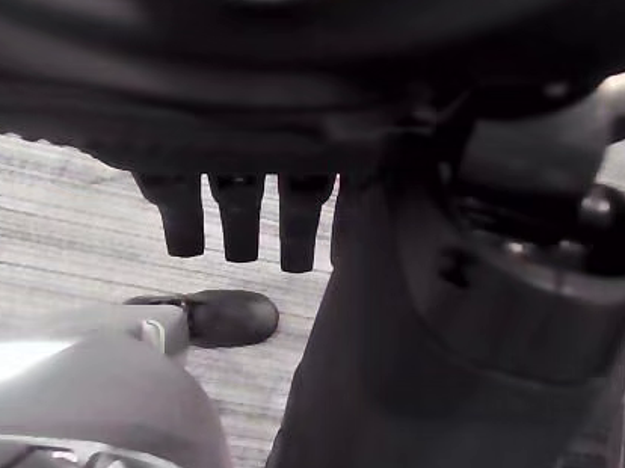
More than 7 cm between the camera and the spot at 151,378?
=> Yep
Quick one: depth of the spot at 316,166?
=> Around 6.3 cm
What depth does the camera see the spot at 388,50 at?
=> Around 4.7 cm
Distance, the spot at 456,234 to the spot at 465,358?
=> Around 1.6 cm
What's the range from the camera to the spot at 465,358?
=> Around 5.8 cm
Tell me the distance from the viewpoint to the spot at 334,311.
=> Around 7.6 cm
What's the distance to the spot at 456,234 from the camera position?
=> Around 5.5 cm
